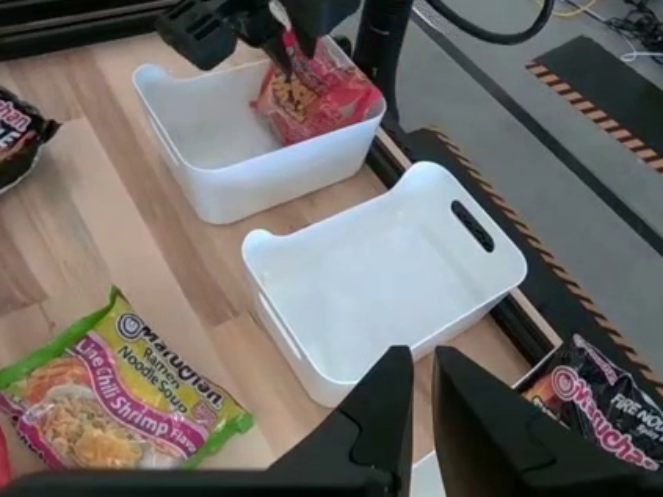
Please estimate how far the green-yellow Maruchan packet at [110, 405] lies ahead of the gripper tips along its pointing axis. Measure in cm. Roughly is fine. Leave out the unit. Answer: 19
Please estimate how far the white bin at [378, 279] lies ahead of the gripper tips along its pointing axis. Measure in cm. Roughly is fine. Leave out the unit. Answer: 34
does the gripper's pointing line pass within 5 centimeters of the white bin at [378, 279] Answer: No
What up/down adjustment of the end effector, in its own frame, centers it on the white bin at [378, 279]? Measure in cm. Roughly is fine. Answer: 10 down
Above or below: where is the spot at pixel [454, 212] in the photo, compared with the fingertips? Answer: Above
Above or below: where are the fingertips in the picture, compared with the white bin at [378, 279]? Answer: Below
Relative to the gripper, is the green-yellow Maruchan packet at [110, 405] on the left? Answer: Yes
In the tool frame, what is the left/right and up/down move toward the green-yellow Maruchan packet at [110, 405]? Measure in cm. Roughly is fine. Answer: 19 left, then 14 down
